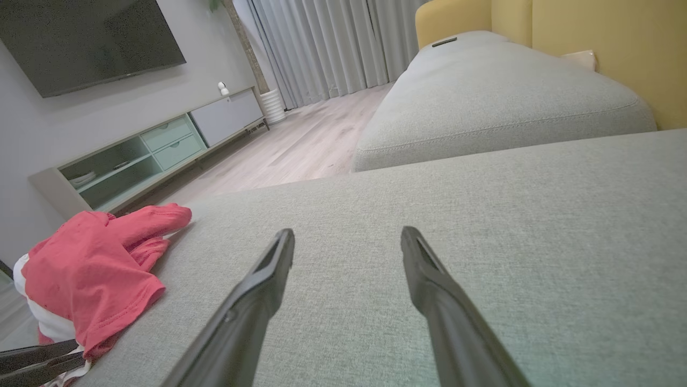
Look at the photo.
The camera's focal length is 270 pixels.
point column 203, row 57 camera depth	106 inches
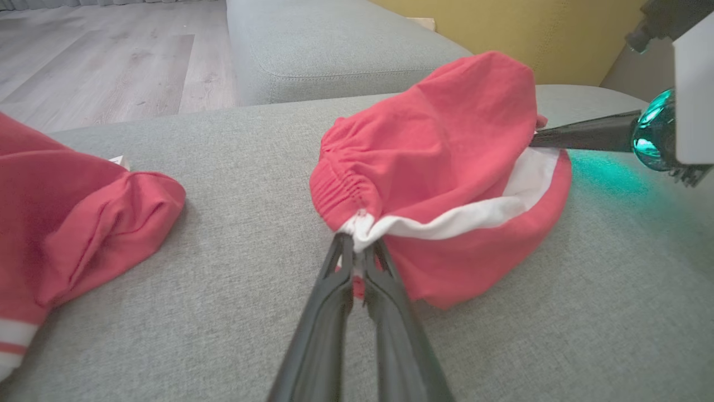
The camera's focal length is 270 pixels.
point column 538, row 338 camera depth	6 inches
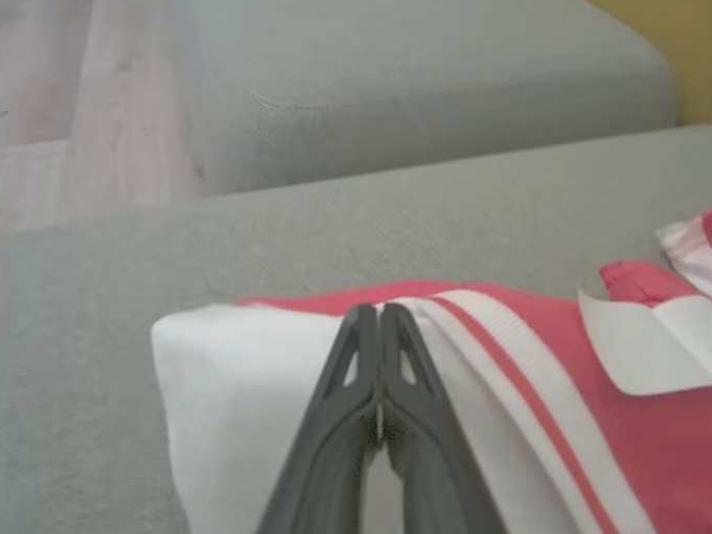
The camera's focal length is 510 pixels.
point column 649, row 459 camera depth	4 inches
